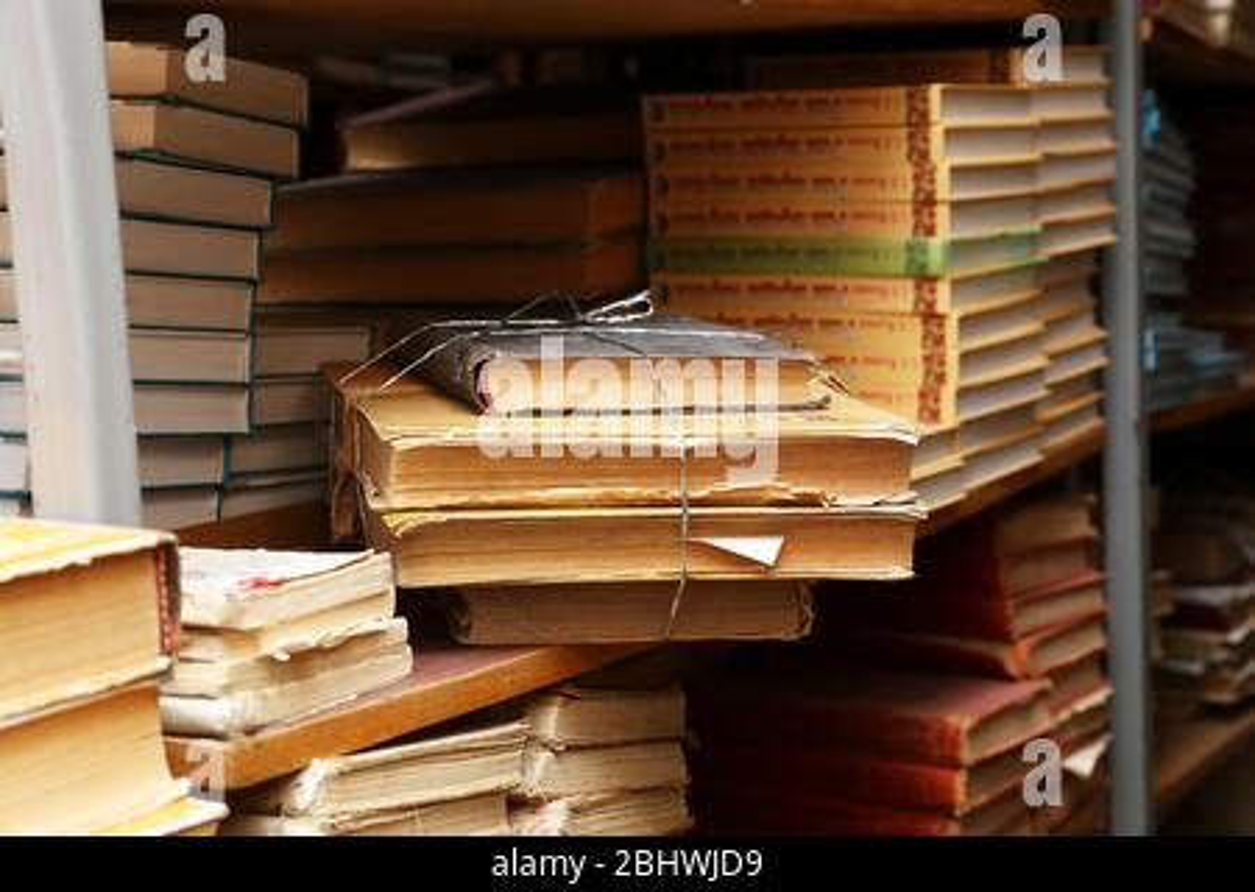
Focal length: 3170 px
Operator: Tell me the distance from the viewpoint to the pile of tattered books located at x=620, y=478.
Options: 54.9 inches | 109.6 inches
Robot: 54.9 inches
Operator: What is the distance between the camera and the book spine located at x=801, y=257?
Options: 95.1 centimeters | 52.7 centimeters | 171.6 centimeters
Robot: 171.6 centimeters
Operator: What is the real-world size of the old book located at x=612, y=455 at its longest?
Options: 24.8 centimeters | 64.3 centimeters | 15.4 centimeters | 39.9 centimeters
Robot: 24.8 centimeters
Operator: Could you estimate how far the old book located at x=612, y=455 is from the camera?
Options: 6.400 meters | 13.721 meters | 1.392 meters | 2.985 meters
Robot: 1.392 meters
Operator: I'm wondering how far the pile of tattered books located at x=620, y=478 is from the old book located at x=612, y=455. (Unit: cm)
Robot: 1.1 centimeters
